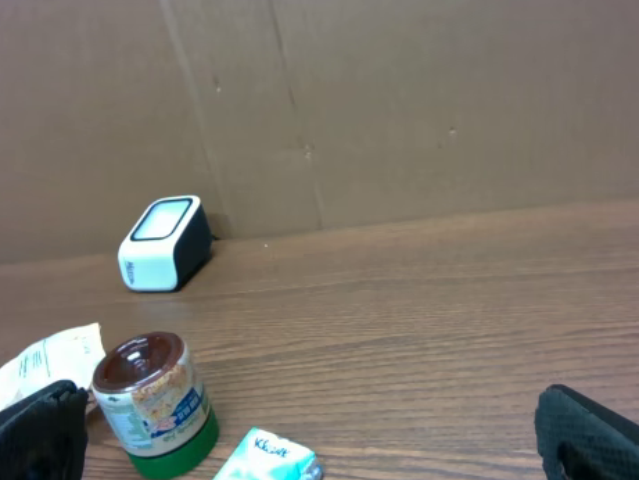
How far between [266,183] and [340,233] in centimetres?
13.0

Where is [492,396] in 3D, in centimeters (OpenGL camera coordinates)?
(12.6, -11.3, -32.4)

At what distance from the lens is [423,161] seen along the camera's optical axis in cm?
59.2

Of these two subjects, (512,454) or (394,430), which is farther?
(394,430)

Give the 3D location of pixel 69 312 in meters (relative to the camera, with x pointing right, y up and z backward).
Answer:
(-0.331, -0.097, -0.595)

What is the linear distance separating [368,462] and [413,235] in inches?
13.36

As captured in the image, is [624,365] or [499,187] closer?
[624,365]

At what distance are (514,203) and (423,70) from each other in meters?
0.211

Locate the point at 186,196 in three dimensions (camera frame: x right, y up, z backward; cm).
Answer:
(-18.9, 6.2, -64.1)

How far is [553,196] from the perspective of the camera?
0.576 m

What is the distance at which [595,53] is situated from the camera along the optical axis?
497 mm

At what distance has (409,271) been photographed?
0.507 metres

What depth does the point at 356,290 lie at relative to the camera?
1.621 ft

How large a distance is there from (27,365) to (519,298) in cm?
43.9

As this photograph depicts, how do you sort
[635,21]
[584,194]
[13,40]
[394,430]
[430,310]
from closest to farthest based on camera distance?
[394,430]
[430,310]
[635,21]
[584,194]
[13,40]

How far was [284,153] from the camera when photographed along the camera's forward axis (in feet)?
2.064

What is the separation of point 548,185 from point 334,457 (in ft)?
1.458

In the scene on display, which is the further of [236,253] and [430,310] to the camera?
[236,253]

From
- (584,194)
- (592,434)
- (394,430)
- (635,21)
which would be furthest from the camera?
(584,194)

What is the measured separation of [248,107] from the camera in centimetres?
61.2

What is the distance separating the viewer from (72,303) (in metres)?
0.620

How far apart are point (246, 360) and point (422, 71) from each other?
15.39 inches

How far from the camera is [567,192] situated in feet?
1.867
